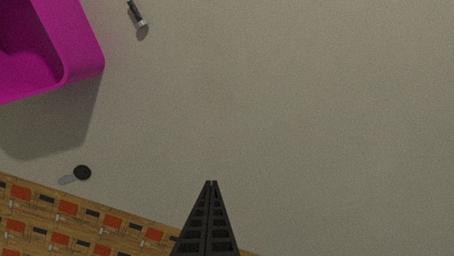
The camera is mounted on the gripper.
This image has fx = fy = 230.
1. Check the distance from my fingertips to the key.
approx 196 mm
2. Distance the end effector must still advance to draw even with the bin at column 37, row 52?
98 mm.
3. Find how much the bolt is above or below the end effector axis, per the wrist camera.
Move 117 mm up.
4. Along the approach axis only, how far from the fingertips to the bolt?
93 mm in the pointing direction.
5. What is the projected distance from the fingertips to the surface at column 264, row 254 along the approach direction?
Roughly 106 mm ahead of the tips.
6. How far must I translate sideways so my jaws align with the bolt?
My estimate is 67 mm to the left.
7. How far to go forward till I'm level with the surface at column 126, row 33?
Close to 101 mm.
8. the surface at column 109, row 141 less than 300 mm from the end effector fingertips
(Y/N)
Y
